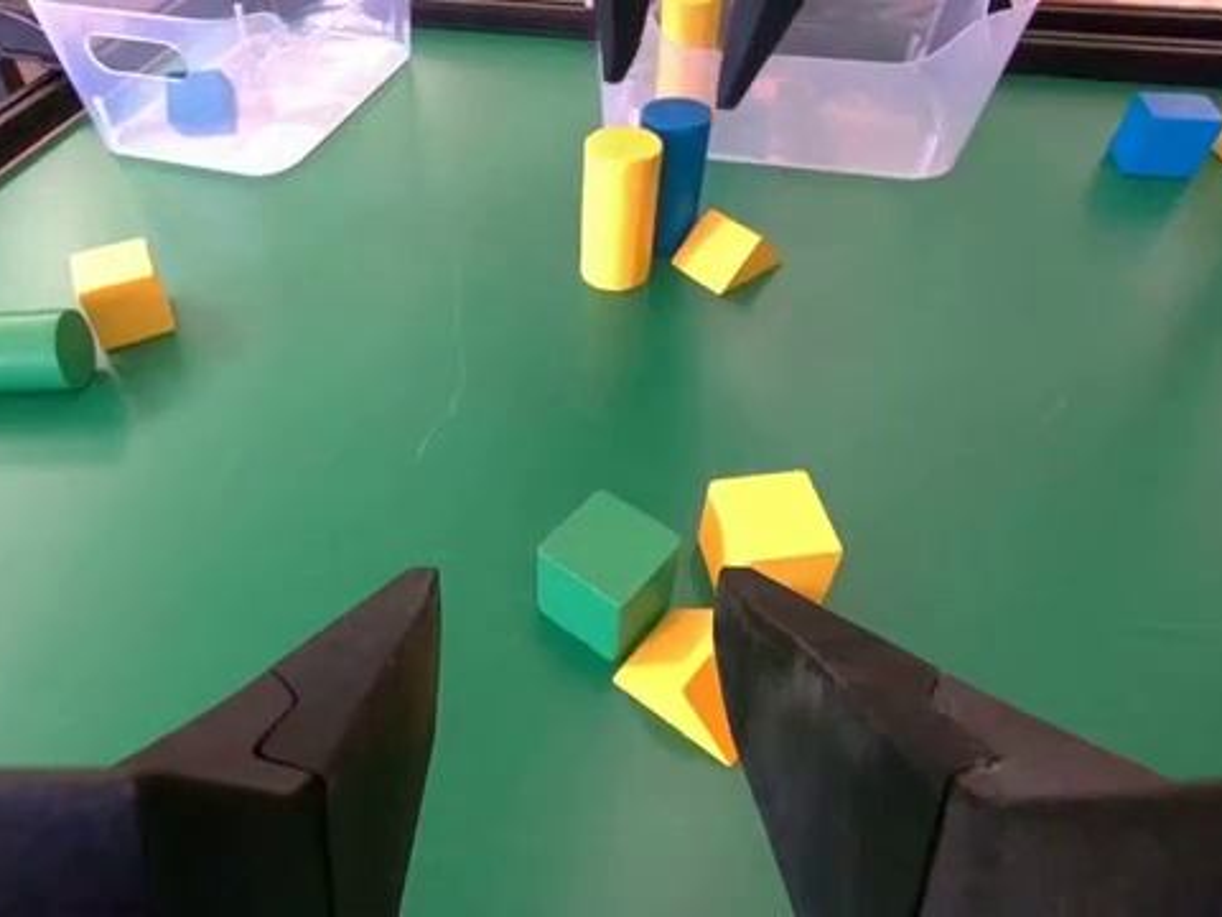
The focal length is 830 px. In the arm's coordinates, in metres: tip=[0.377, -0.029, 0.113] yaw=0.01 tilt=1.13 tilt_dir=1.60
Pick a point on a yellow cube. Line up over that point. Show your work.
Yellow cube: pixel (770, 533)
Spot straight below the gripper: (575, 906)
Offset right in the picture: about 0.058 m
Offset up in the picture: about 0.084 m
Picture right, in the arm's axes = (cos(yaw), sin(yaw)) = (cos(0.01), sin(0.01)) = (1.000, 0.010)
Picture up, in the arm's axes = (-sin(yaw), cos(yaw)) = (-0.010, 1.000)
Move = offset right * picture right + offset up * picture up = 0.058 * (1.000, 0.010) + 0.084 * (-0.010, 1.000) = (0.057, 0.085) m
Target = tip + move = (0.377, -0.029) + (0.057, 0.085) = (0.434, 0.056) m
Distance to move = sqrt(0.057^2 + 0.085^2) = 0.102 m
Lined up to begin with (within 0.02 m)? 0.102 >= 0.02, so no
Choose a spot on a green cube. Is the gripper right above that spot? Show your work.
Green cube: pixel (607, 571)
Spot straight below the gripper: (575, 906)
Offset right in the picture: about 0.012 m
Offset up in the picture: about 0.073 m
Picture right, in the arm's axes = (cos(yaw), sin(yaw)) = (cos(0.01), sin(0.01)) = (1.000, 0.010)
Picture up, in the arm's axes = (-sin(yaw), cos(yaw)) = (-0.010, 1.000)
Move = offset right * picture right + offset up * picture up = 0.012 * (1.000, 0.010) + 0.073 * (-0.010, 1.000) = (0.011, 0.073) m
Target = tip + move = (0.377, -0.029) + (0.011, 0.073) = (0.388, 0.044) m
Distance to move = sqrt(0.011^2 + 0.073^2) = 0.074 m
Lined up (within 0.02 m)? 0.074 >= 0.02, so no
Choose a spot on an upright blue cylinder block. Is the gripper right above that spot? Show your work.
Upright blue cylinder block: pixel (675, 156)
Spot straight below the gripper: (575, 906)
Offset right in the picture: about 0.055 m
Offset up in the picture: about 0.261 m
Picture right, in the arm's axes = (cos(yaw), sin(yaw)) = (cos(0.01), sin(0.01)) = (1.000, 0.010)
Picture up, in the arm's axes = (-sin(yaw), cos(yaw)) = (-0.010, 1.000)
Move = offset right * picture right + offset up * picture up = 0.055 * (1.000, 0.010) + 0.261 * (-0.010, 1.000) = (0.052, 0.262) m
Target = tip + move = (0.377, -0.029) + (0.052, 0.262) = (0.429, 0.233) m
Distance to move = sqrt(0.052^2 + 0.262^2) = 0.267 m
Lined up (within 0.02 m)? 0.267 >= 0.02, so no
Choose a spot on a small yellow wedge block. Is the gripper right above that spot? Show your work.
Small yellow wedge block: pixel (721, 250)
Spot straight below the gripper: (575, 906)
Offset right in the picture: about 0.077 m
Offset up in the picture: about 0.251 m
Picture right, in the arm's axes = (cos(yaw), sin(yaw)) = (cos(0.01), sin(0.01)) = (1.000, 0.010)
Picture up, in the arm's axes = (-sin(yaw), cos(yaw)) = (-0.010, 1.000)
Move = offset right * picture right + offset up * picture up = 0.077 * (1.000, 0.010) + 0.251 * (-0.010, 1.000) = (0.074, 0.252) m
Target = tip + move = (0.377, -0.029) + (0.074, 0.252) = (0.451, 0.223) m
Distance to move = sqrt(0.074^2 + 0.252^2) = 0.263 m
Lined up (within 0.02 m)? 0.263 >= 0.02, so no
